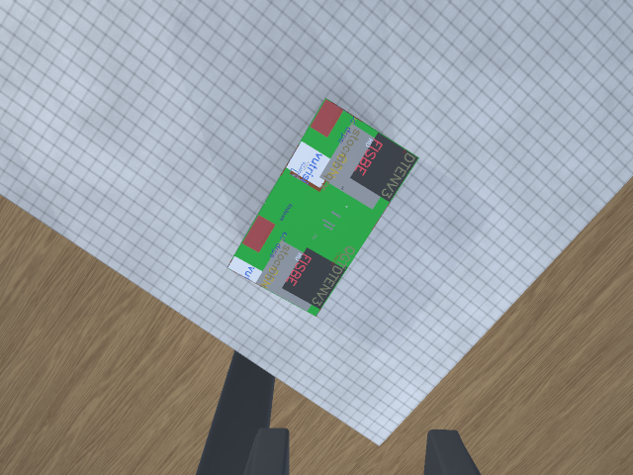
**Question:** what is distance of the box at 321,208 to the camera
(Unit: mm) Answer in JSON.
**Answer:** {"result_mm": 352}

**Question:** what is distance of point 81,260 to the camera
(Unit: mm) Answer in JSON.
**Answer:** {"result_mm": 1235}

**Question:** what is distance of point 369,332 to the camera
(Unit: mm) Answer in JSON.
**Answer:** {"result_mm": 485}

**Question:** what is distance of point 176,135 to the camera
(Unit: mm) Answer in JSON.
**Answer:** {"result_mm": 425}

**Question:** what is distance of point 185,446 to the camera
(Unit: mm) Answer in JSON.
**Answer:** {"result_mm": 1399}

